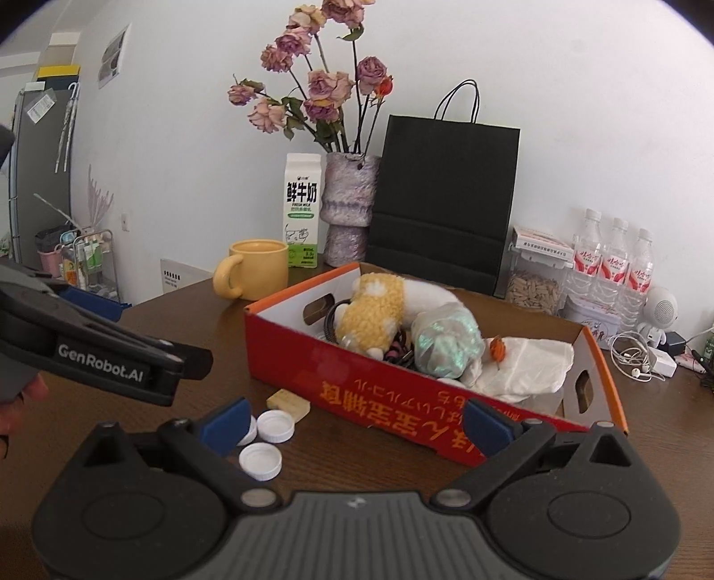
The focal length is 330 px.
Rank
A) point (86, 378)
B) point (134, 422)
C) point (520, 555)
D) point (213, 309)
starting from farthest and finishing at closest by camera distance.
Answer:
1. point (213, 309)
2. point (134, 422)
3. point (86, 378)
4. point (520, 555)

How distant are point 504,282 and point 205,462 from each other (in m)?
0.615

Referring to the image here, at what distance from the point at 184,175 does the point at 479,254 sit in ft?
3.374

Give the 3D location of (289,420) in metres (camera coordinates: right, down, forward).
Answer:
(-0.054, 0.077, 0.251)

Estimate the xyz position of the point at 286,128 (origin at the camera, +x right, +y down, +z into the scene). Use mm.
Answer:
(-140, -380, 561)

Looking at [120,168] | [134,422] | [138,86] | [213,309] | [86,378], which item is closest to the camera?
[86,378]

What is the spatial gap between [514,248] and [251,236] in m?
0.719

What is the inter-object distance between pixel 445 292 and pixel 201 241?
38.63 inches

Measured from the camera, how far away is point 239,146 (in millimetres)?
841

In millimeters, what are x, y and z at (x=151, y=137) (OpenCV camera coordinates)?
(-853, -766, 1021)

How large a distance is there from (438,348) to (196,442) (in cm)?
21.0

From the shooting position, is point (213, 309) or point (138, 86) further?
point (138, 86)

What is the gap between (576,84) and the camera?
418 millimetres

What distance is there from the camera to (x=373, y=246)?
2.082 ft

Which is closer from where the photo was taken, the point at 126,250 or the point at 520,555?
the point at 520,555

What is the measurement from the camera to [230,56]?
0.748 m

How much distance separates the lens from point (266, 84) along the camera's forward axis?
734 mm

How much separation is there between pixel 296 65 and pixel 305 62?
0.029m

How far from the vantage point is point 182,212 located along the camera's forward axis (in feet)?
3.438

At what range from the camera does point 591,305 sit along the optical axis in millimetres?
472

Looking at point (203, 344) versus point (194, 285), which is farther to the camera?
point (194, 285)

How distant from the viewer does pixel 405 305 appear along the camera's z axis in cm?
32.7

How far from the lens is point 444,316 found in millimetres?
259
